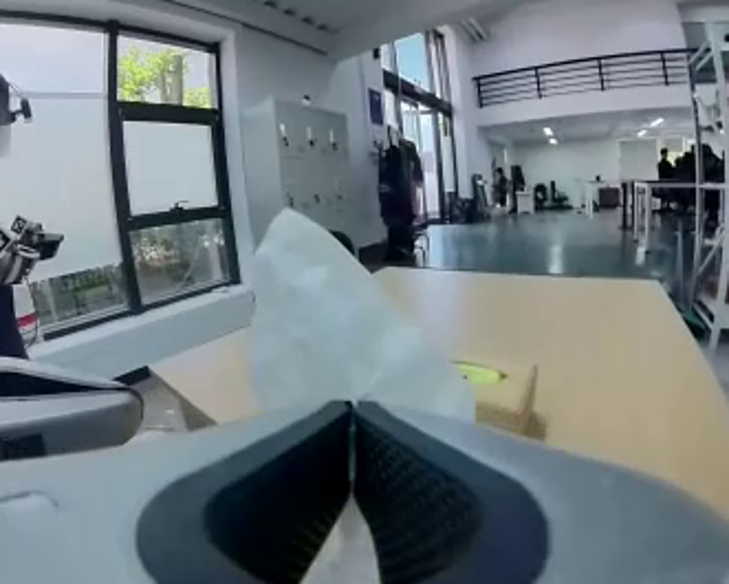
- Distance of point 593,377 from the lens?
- 491 mm
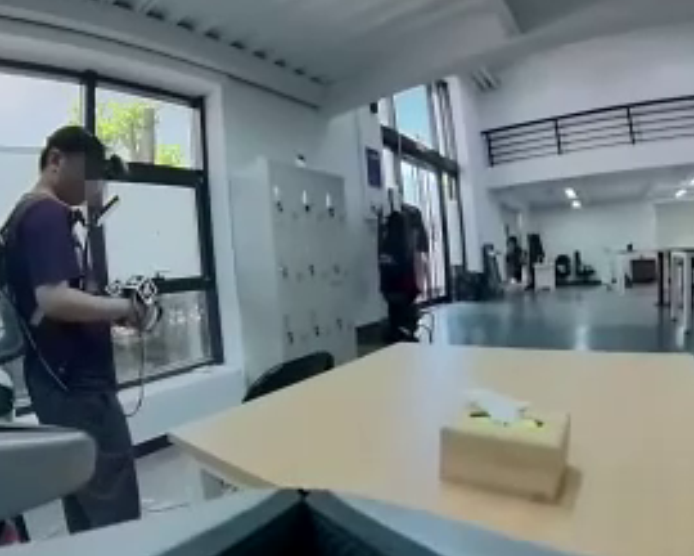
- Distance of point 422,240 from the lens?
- 3760 mm
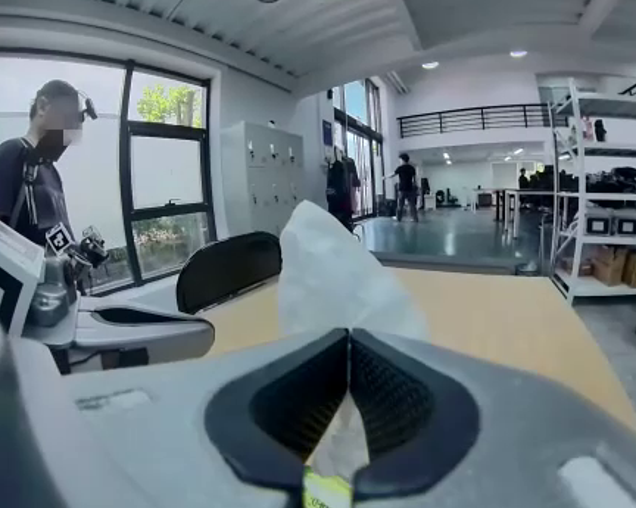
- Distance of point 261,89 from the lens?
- 2245 mm
